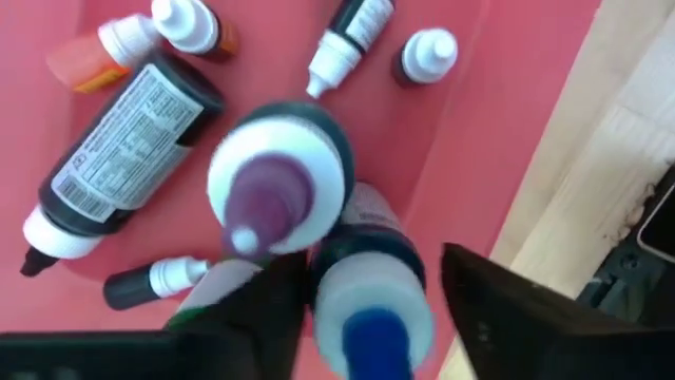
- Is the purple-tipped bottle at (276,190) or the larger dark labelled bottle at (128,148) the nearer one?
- The purple-tipped bottle
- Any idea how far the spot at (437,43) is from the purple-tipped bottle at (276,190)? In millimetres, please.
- Approximately 86 mm
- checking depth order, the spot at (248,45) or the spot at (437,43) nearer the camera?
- The spot at (437,43)
